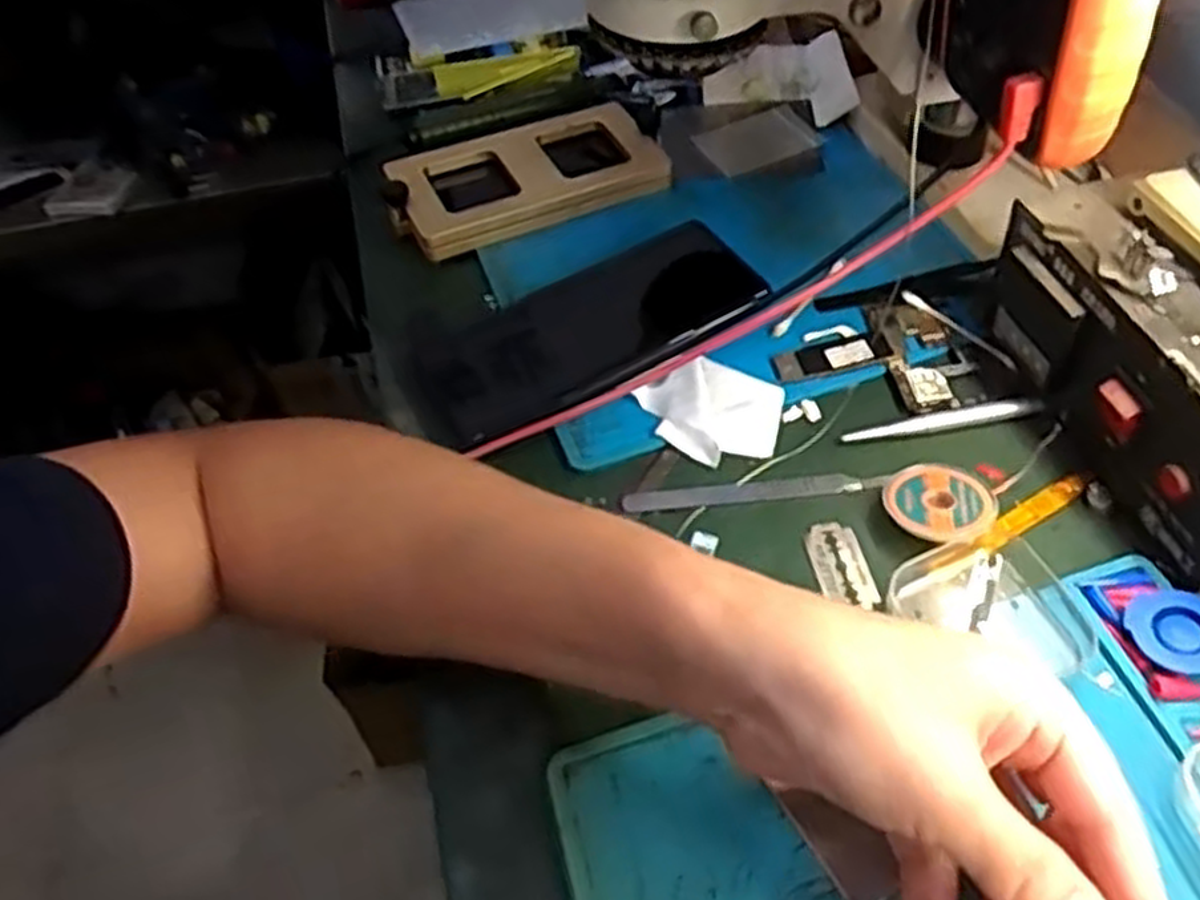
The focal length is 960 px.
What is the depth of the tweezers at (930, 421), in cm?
44.1
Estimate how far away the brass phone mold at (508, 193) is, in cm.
56.9
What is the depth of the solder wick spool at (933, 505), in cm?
40.5
